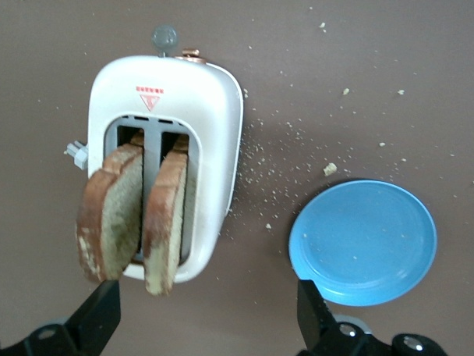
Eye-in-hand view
[request] Destination is the blue plate seen at (363, 240). Moving the toast slice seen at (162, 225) there: closer to the camera or farther from the camera?
a: farther b: closer
[reply] a: farther
[request] Would you say the toast slice is to the left of my fingertips?
a: No b: Yes
[reply] b: Yes
[request] Looking at the picture, would you say the toast slice is left or right of the blue plate seen at (363, 240)?
a: right b: left
[reply] b: left
